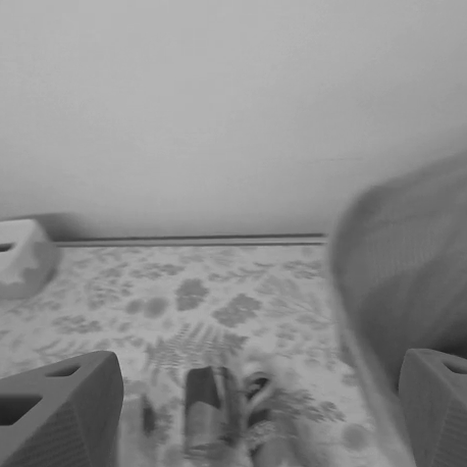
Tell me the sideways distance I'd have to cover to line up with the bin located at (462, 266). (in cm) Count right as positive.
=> 18.4
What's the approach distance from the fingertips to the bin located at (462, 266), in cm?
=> 24.0
